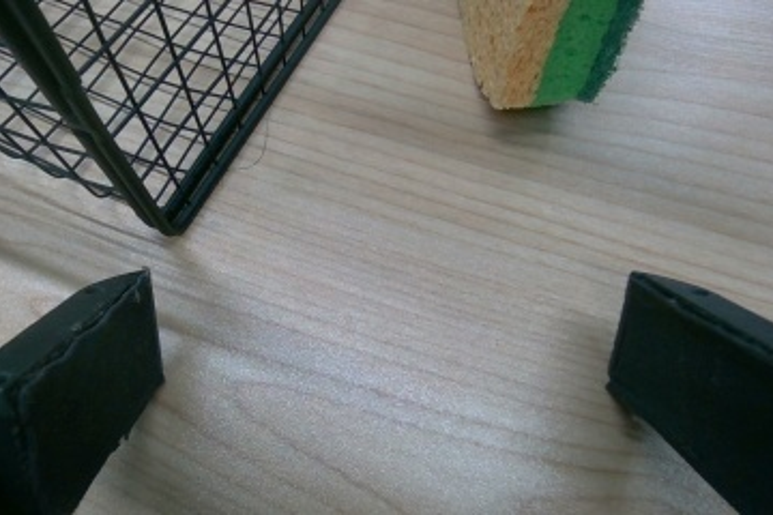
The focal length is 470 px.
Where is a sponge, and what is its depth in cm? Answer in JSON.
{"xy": [544, 43], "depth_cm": 10.3}
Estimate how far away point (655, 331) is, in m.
0.074
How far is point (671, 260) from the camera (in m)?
0.106
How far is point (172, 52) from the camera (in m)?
0.088
